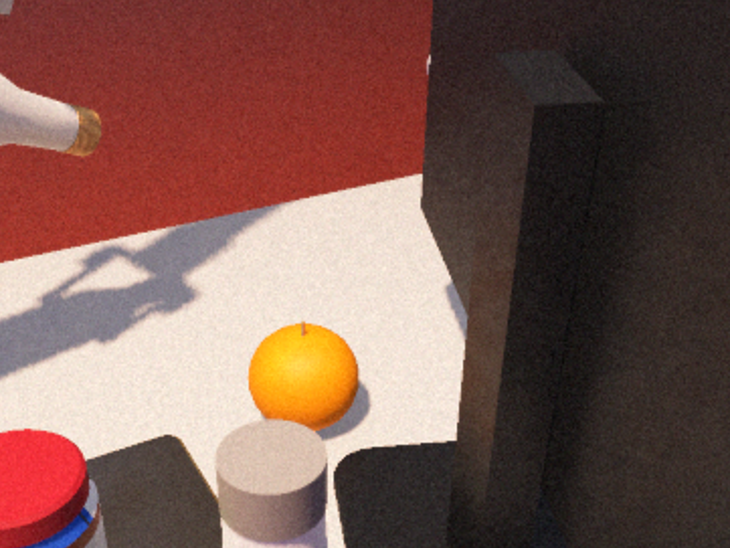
From where the picture was taken, the spot at pixel x=39, y=528 is about 370 mm away.
The phone at x=162, y=526 appears at a camera distance of 535 mm.
Going straight from the phone at x=162, y=526 to the monitor at x=694, y=334 covers 343 mm.
Comparing the monitor at x=694, y=334 and the spot at pixel x=484, y=205, the smaller distance from the camera belongs to the monitor at x=694, y=334.
Measured from the camera, the spot at pixel x=136, y=496 is 555 mm away.
The additional distance from the camera to the spot at pixel x=421, y=534, beyond the spot at pixel x=633, y=518, is 190 mm.
